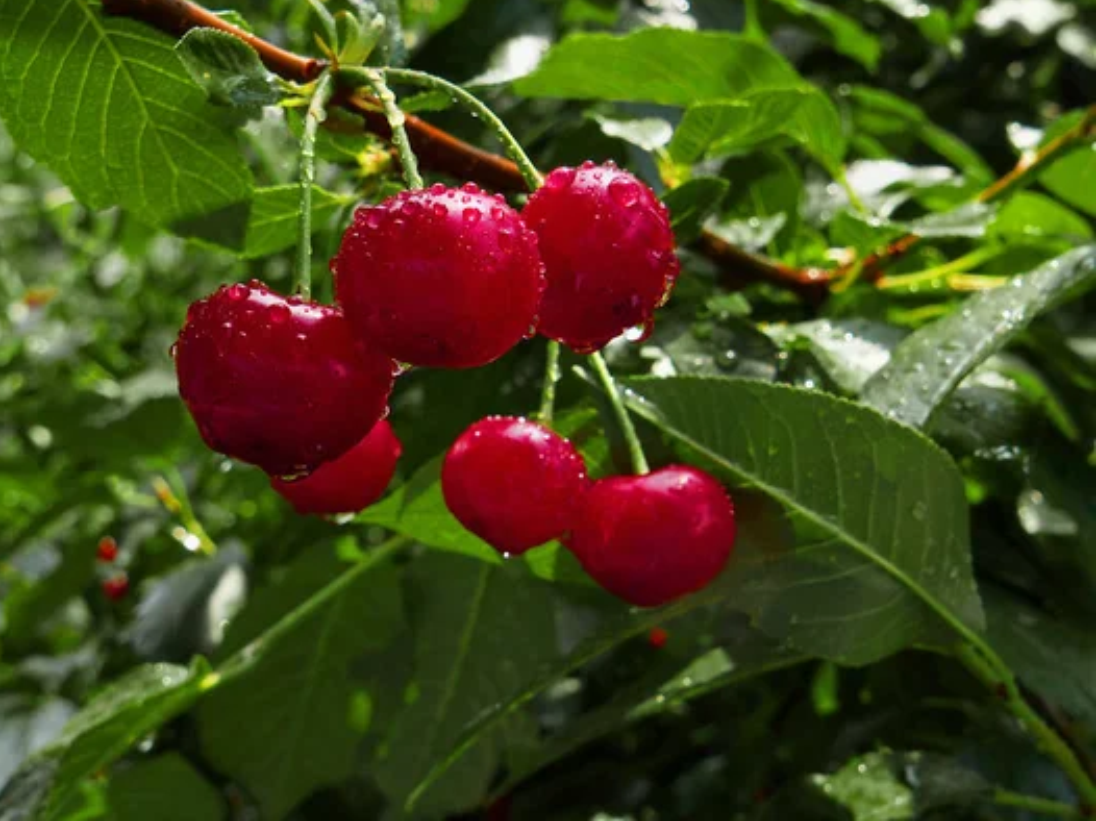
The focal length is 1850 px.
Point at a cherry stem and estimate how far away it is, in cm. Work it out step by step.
Pixel: (309, 182)
Opposite edges: (299, 294), (324, 73)
Apparent size = sqrt((324 - 299)**2 + (294 - 73)**2) = 222 px
Actual size ~ 2.2 cm
Distance from the camera = focal length * actual size / apparent size = 1850 * 2.2 / 222 = 18.3 cm
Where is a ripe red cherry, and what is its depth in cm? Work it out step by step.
Pixel: (278, 378)
Opposite edges: (180, 336), (378, 419)
Apparent size = sqrt((378 - 180)**2 + (419 - 336)**2) = 215 px
Actual size ~ 2.0 cm
Distance from the camera = focal length * actual size / apparent size = 1850 * 2.0 / 215 = 17.2 cm
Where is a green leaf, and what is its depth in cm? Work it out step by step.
Pixel: (834, 511)
Opposite edges: (676, 378), (980, 628)
Apparent size = sqrt((980 - 676)**2 + (628 - 378)**2) = 394 px
Actual size ~ 4.7 cm
Distance from the camera = focal length * actual size / apparent size = 1850 * 4.7 / 394 = 22.1 cm
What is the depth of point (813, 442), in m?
0.212
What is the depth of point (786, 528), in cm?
22.0
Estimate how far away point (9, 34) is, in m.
0.206
